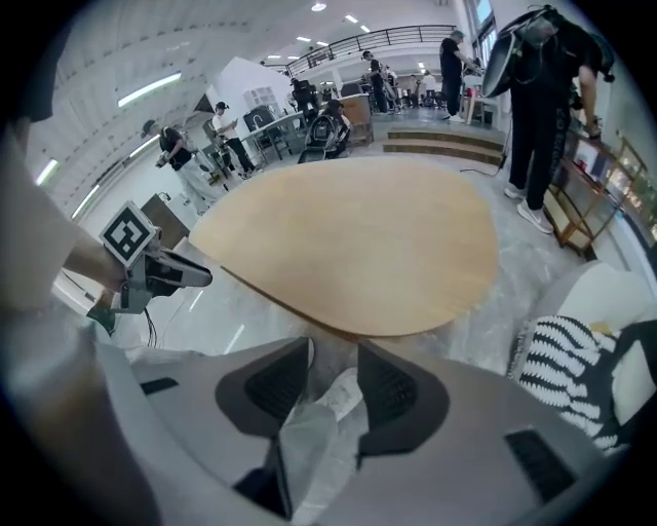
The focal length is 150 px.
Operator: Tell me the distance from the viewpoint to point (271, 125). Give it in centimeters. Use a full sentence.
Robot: Relative to the camera, point (271, 125) sits at a depth of 220.2 centimeters.
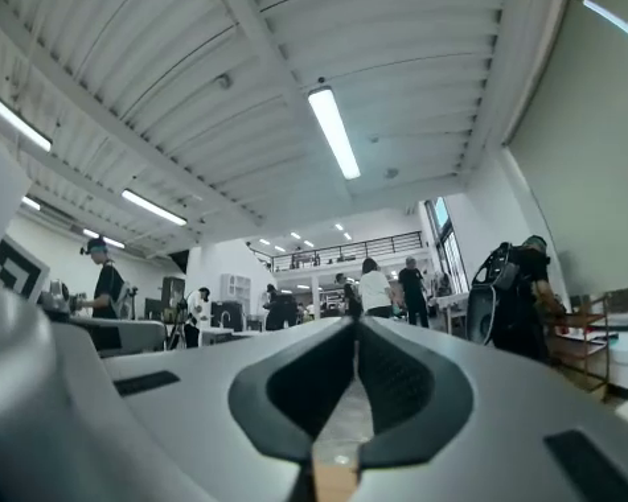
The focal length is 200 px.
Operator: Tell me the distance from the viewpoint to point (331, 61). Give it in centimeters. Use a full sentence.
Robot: Relative to the camera, point (331, 61) sits at a depth of 117.1 centimeters.
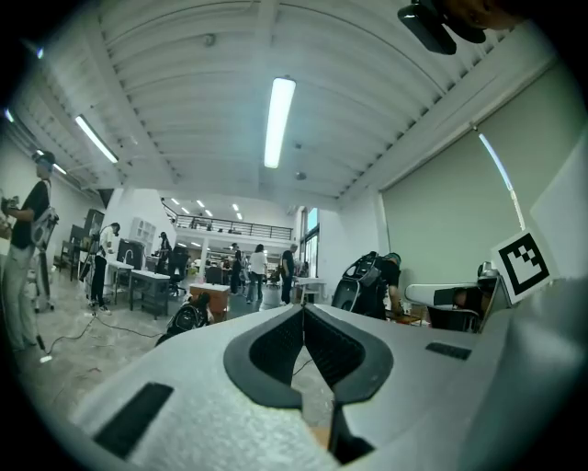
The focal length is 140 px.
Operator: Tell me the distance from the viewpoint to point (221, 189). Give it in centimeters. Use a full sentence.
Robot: Relative to the camera, point (221, 189) sits at a depth of 263.2 centimeters.
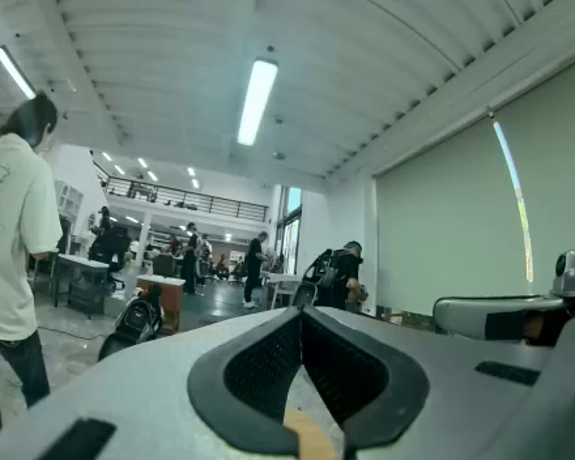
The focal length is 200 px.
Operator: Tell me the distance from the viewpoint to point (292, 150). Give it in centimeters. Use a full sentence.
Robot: Relative to the camera, point (292, 150) sits at a depth of 286.3 centimeters.
